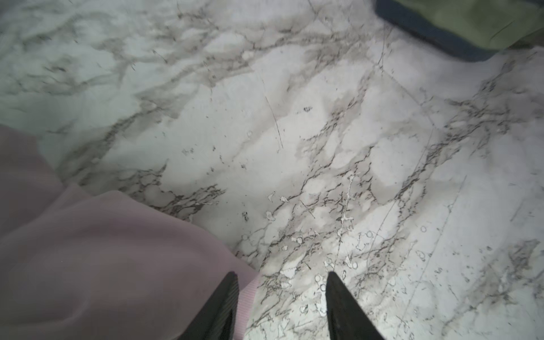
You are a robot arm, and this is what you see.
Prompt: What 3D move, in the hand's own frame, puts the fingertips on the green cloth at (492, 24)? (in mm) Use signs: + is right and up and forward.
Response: (+200, +126, +153)

